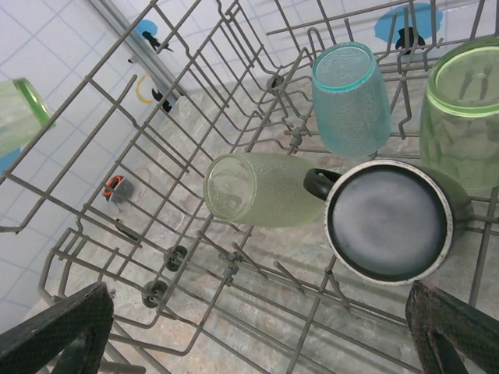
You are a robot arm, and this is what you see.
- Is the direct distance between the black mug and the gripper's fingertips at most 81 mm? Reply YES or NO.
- NO
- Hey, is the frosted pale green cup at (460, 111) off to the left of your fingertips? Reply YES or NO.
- NO
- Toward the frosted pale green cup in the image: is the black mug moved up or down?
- up
